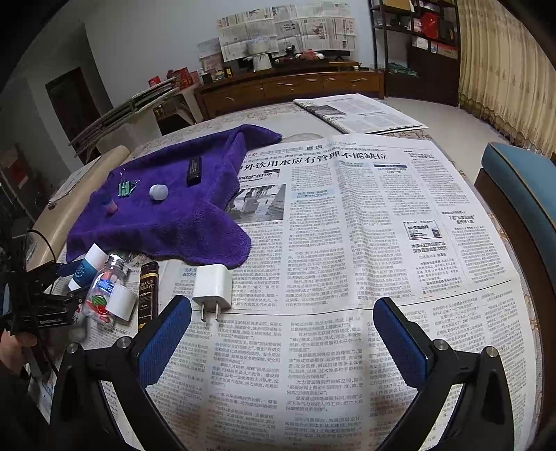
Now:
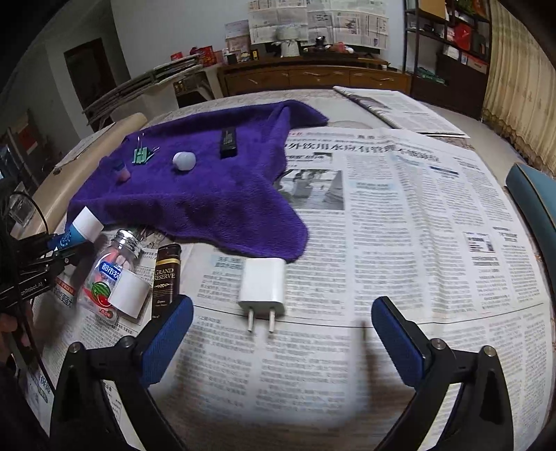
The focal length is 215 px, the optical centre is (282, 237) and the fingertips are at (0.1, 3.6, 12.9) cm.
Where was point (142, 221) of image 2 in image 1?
[128, 247]
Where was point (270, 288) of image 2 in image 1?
[213, 287]
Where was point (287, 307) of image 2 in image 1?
[232, 302]
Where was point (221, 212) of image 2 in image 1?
[181, 234]
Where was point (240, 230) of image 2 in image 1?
[197, 246]
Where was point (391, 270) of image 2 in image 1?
[320, 265]
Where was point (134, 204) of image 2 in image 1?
[120, 233]
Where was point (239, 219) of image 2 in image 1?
[195, 237]
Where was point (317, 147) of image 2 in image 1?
[268, 165]
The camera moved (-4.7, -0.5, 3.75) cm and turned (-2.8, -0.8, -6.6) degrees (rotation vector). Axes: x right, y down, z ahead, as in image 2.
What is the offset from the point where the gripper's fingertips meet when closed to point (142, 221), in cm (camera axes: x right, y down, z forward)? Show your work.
In image 1: (128, 247)
Lens distortion: too large to triangulate
Depth by eye ≈ 18.2 cm
Right of the camera ≈ -14.0 cm
Down from the camera ≈ -1.5 cm
From the fingertips = (right, down, depth) - fingertips = (-14.0, -1.5, 18.2) - (0.1, 3.6, 12.9) = (-14.1, -5.1, 5.3) cm
Would the fingertips close on that exact spot? no
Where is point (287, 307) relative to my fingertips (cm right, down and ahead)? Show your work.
In image 1: (232, 302)
Lens distortion: small
With the camera's turn undone = (232, 302) rotated by (2.8, 0.8, 6.6) degrees = (229, 285)
Shift in x = 229 - 287 = -58 px
Pixels from centre = 229 - 282 = -53 px
Depth = (focal length · move right - pixels from centre · move ahead) / shift = (215 · (-4.7) - (-53) · 3.75) / (-58) = (-1010.5 - (-198.75)) / (-58) = -811.75 / (-58) = 14.0 cm
Right of the camera ≈ 0.3 cm
Down from the camera ≈ 4.8 cm
From the fingertips = (right, down, depth) - fingertips = (0.3, 4.8, 14.0) - (0.1, 3.6, 12.9) = (0.2, 1.2, 1.1) cm
Would the fingertips close on that exact spot? maybe
